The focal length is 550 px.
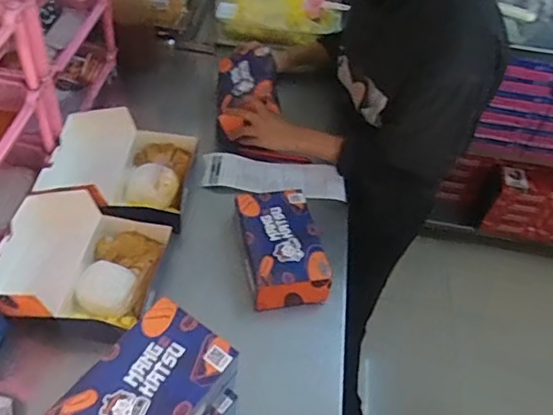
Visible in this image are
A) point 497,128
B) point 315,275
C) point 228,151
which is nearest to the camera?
point 315,275

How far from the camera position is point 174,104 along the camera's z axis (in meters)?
1.235

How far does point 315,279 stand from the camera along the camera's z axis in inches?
32.22

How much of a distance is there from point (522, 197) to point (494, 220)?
5.09 inches

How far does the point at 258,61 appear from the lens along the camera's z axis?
108.8 cm

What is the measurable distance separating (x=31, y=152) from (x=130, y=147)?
6.78 inches

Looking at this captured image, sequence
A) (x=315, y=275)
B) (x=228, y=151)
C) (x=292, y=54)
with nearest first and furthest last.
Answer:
1. (x=315, y=275)
2. (x=228, y=151)
3. (x=292, y=54)

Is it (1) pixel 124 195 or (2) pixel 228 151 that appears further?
(2) pixel 228 151

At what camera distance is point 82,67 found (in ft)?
3.792

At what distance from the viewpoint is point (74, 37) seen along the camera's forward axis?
1014 mm

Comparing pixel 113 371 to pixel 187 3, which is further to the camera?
pixel 187 3

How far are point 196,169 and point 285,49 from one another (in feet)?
1.339

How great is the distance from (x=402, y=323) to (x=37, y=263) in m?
1.873

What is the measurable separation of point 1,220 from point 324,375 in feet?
1.877

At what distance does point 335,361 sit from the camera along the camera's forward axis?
83.3 cm

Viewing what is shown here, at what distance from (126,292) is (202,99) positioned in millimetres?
677

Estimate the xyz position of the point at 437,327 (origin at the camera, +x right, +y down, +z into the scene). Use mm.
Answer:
(677, 502, 2414)

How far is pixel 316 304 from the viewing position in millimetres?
841

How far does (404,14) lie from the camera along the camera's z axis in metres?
0.822

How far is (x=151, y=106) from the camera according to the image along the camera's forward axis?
120.7cm

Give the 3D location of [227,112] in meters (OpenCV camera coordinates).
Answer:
(-0.092, -0.177, 1.013)

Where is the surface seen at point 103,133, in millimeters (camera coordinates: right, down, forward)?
(-306, -131, 941)

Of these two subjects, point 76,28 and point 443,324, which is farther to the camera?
point 443,324
